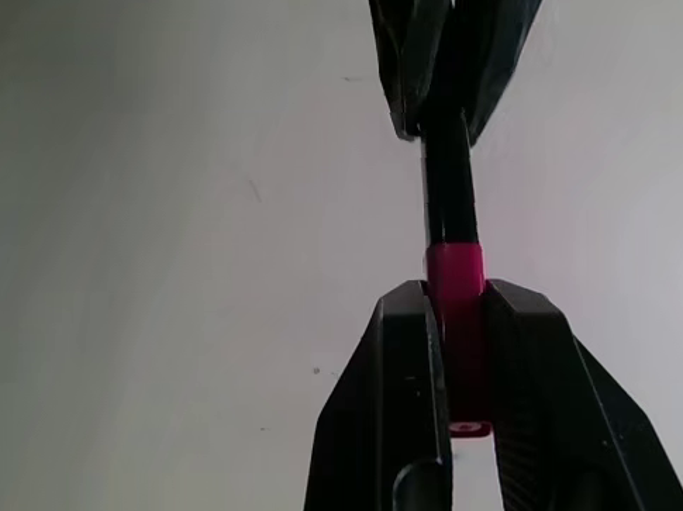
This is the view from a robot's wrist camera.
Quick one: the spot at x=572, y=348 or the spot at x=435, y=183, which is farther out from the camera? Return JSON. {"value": "spot at x=435, y=183"}
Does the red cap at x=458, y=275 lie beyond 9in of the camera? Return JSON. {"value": false}
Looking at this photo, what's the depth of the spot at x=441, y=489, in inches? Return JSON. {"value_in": 2.3}
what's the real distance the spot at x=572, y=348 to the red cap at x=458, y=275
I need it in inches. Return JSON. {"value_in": 1.1}
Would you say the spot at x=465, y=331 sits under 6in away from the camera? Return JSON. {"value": true}
